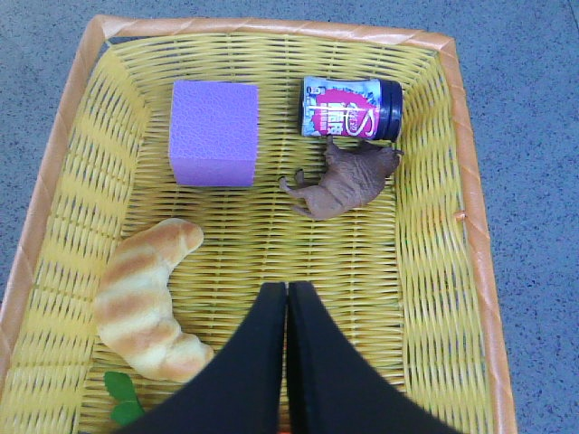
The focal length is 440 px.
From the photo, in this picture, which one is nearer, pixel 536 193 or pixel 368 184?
pixel 368 184

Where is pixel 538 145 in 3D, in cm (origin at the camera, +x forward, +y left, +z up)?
(39.6, -22.2, 5.4)

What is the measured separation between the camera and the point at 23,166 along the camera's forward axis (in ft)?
1.21

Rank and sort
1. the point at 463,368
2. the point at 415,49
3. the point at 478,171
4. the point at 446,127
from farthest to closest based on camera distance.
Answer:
the point at 415,49, the point at 446,127, the point at 478,171, the point at 463,368

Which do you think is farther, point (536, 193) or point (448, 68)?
point (536, 193)

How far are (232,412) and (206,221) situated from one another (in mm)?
294

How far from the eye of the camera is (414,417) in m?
0.06

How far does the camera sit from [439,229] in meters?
0.32

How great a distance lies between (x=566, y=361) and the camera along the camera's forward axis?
0.33 m

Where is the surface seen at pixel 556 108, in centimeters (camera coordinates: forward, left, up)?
(41.1, -24.7, 9.0)

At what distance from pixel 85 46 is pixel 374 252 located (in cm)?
26.6

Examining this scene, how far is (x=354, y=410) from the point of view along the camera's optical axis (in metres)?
0.06

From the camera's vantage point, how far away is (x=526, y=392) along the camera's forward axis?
32.2 cm

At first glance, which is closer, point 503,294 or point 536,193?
point 503,294

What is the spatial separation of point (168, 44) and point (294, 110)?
112mm

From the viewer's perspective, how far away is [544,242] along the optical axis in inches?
14.32

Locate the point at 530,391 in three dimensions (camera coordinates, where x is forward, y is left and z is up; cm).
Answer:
(32.3, -17.5, -13.3)

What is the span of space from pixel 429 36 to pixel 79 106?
0.889ft

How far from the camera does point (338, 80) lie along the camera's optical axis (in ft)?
1.18

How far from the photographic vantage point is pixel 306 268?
1.116ft

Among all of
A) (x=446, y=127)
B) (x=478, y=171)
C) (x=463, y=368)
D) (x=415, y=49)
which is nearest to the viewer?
(x=463, y=368)

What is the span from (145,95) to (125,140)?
0.143 feet

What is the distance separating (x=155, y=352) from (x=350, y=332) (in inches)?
5.35
